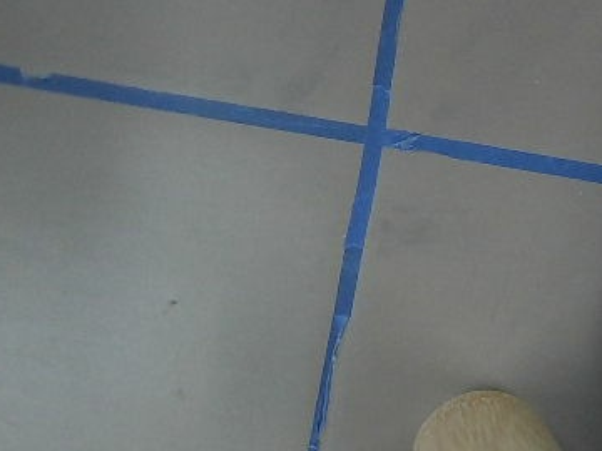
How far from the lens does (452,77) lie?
0.392 metres

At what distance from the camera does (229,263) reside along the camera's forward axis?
417 mm

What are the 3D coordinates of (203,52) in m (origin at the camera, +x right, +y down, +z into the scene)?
(-0.049, -0.088, 0.400)

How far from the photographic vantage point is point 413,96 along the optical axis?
15.56 inches

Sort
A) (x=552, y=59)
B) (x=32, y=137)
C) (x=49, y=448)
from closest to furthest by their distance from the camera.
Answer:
(x=552, y=59)
(x=32, y=137)
(x=49, y=448)

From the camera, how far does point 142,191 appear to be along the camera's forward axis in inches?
16.31

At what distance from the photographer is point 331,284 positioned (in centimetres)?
41.5

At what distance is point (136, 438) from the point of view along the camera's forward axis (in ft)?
1.437

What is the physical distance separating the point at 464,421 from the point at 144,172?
207mm

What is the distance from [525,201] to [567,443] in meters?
0.139

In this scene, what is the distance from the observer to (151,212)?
1.365ft

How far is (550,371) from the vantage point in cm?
41.4

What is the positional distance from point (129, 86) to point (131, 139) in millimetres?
27

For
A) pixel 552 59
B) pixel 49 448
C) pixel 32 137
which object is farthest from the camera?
pixel 49 448

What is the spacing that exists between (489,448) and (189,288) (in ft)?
0.572

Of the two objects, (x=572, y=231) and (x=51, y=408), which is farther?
(x=51, y=408)

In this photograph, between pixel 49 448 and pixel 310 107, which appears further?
pixel 49 448

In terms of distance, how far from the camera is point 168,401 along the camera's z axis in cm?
43.3

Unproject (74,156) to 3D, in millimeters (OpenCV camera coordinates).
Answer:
(-116, -36, 414)

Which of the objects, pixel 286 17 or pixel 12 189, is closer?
pixel 286 17

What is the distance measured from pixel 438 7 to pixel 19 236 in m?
0.247

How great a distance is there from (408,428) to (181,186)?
17.9 cm

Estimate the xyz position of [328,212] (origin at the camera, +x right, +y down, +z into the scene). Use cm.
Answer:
(1.5, -0.7, 40.9)
